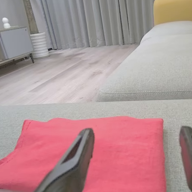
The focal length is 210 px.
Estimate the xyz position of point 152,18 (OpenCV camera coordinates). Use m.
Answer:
(0.910, -1.241, 3.438)

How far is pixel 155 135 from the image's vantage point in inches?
10.16

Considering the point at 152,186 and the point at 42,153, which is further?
the point at 42,153

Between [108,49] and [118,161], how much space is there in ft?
10.70

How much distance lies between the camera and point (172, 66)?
711 millimetres

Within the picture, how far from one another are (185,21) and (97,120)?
238.3cm

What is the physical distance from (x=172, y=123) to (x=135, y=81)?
1.158 feet

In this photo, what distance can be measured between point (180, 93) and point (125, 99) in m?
0.16

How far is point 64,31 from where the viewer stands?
4055 millimetres

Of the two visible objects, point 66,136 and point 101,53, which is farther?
point 101,53

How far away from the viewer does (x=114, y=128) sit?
280mm

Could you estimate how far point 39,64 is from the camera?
10.051 feet

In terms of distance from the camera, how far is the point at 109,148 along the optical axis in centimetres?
24.1

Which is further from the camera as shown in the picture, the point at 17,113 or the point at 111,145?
the point at 17,113

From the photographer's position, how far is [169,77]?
2.099 ft

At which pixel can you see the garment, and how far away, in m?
[116,160], 0.227 m

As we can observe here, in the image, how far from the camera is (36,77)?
7.975 ft

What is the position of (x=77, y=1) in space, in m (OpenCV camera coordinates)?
(-0.286, -1.565, 3.787)
